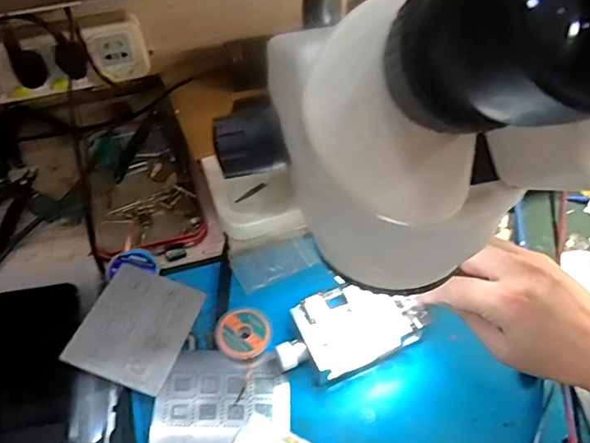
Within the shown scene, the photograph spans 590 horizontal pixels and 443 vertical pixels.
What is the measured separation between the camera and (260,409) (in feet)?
1.23

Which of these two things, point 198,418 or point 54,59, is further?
point 54,59

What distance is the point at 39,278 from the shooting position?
43.6 cm

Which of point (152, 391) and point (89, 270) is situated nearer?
point (152, 391)

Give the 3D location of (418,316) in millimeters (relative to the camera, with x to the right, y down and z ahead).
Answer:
(96, 75, 395)

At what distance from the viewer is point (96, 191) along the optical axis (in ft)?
1.68

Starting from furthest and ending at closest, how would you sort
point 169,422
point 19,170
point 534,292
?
1. point 19,170
2. point 169,422
3. point 534,292

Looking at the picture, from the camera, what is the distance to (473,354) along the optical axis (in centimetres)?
39.9

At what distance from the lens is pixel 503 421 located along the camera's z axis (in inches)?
14.61

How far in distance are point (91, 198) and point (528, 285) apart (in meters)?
0.40

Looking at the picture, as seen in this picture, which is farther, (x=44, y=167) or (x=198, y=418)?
(x=44, y=167)

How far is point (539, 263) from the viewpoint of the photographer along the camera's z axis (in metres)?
0.33

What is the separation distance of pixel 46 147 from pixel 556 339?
0.52 meters

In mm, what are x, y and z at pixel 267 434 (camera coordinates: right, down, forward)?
(-20, 155, 363)

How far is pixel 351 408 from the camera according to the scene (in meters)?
0.38

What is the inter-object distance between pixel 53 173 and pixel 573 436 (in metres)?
0.53

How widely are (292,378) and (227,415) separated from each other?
58mm

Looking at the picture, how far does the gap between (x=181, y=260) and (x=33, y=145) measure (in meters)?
0.24

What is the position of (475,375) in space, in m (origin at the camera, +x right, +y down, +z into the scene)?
(0.141, 0.120, 0.392)

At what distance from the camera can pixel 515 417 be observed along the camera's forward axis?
0.37 m

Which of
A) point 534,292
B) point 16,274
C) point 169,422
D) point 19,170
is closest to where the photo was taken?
point 534,292

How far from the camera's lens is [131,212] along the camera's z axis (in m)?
0.50

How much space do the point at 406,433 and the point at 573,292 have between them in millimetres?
152
